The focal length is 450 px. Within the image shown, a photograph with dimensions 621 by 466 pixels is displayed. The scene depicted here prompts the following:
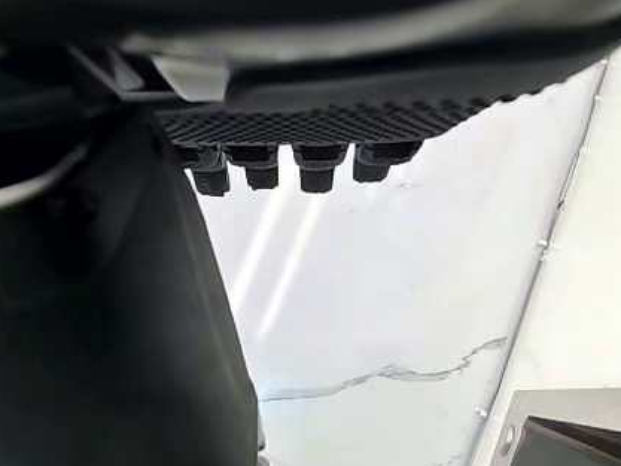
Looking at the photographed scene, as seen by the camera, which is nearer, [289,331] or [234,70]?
[234,70]

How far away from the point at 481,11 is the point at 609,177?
0.537m

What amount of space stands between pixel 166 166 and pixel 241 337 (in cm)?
55.1

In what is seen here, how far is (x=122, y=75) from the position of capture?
58 millimetres

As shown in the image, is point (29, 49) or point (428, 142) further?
point (428, 142)

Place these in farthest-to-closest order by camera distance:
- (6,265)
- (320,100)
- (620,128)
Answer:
(620,128) > (320,100) > (6,265)

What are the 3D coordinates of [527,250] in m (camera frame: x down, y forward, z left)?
(0.023, 0.565, -0.264)

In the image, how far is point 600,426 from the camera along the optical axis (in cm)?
24.5

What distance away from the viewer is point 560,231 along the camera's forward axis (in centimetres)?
54.1

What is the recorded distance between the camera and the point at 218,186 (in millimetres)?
121

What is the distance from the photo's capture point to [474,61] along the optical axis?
60mm

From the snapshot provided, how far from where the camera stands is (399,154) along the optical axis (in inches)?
4.38

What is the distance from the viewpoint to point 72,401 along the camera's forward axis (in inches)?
2.03

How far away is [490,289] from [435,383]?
13.3 cm

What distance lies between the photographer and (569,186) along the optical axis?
1.878 feet

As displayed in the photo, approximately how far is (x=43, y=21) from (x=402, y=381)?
0.546 metres

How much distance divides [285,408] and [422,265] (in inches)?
9.87

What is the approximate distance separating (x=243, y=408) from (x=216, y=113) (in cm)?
4.9

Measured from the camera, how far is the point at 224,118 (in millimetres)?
74

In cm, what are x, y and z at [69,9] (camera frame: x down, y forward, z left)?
(-2.4, 5.0, 2.6)

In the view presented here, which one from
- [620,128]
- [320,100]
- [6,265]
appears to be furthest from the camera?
[620,128]

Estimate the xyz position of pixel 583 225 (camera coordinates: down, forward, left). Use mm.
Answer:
(-7, 492, -285)

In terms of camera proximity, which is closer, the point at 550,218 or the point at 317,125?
the point at 317,125
